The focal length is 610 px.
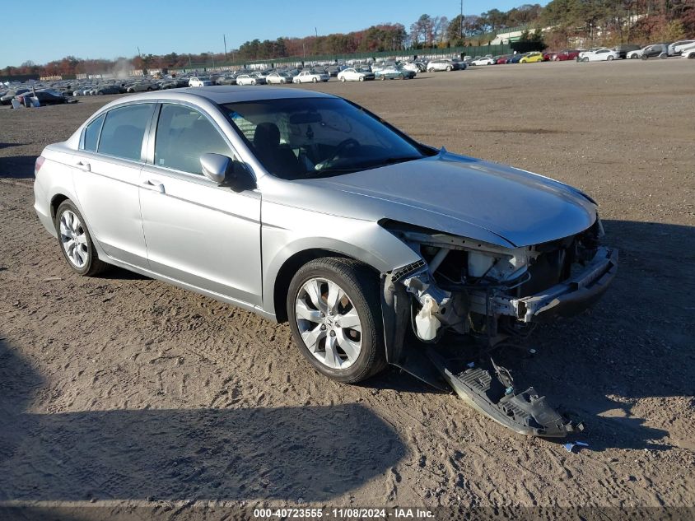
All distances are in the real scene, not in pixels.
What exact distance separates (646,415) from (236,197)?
9.19ft

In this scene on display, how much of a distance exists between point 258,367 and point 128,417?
886mm

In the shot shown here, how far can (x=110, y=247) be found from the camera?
17.0ft

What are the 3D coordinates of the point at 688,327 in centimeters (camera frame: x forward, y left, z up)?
(433, -244, -48)

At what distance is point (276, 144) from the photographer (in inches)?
170

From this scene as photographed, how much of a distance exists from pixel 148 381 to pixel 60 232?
2.71 m

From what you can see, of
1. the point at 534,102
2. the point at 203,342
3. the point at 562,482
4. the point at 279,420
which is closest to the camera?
the point at 562,482

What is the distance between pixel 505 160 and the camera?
10.9m

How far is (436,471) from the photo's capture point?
9.78 feet

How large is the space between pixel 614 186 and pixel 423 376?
6.15 meters

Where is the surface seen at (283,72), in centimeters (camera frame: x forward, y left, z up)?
(7913, 832, 2460)

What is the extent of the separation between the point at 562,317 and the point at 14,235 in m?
6.69

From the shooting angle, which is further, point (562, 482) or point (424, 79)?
point (424, 79)

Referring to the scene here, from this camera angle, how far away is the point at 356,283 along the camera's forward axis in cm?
348

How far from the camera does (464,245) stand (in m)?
3.35

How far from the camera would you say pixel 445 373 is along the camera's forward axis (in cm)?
354

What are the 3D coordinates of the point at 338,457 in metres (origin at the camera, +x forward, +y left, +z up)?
(3.11, 0.04, -1.01)

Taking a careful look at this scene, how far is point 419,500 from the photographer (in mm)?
2785

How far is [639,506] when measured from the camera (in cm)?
270

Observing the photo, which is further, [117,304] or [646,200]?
[646,200]

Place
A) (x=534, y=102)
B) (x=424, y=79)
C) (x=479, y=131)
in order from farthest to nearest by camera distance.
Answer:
(x=424, y=79) → (x=534, y=102) → (x=479, y=131)

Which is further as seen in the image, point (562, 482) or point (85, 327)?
point (85, 327)

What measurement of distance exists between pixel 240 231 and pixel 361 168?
38.6 inches
